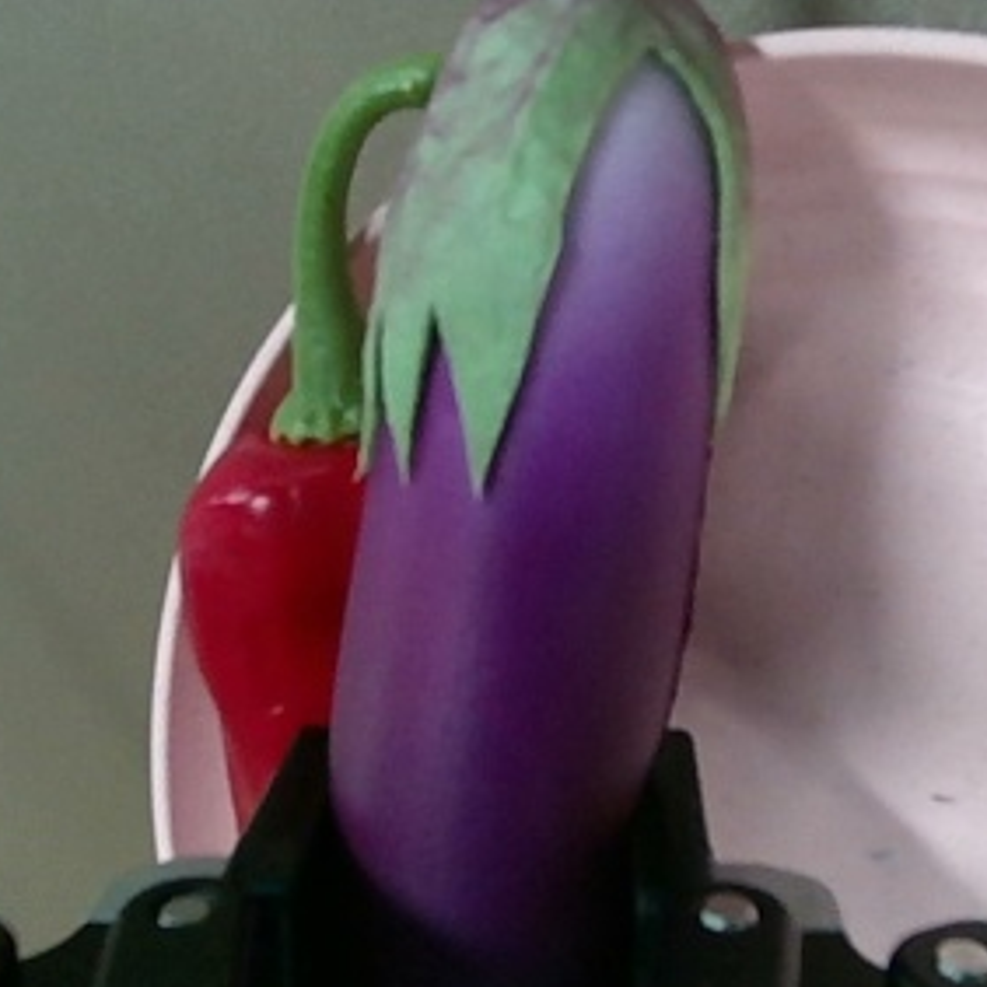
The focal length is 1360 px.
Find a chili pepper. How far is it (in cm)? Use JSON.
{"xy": [271, 561], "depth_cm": 17.0}
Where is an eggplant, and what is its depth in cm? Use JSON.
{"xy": [512, 540], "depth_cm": 12.1}
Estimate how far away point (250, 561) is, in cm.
17.1
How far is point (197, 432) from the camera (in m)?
0.24
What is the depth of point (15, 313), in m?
0.26
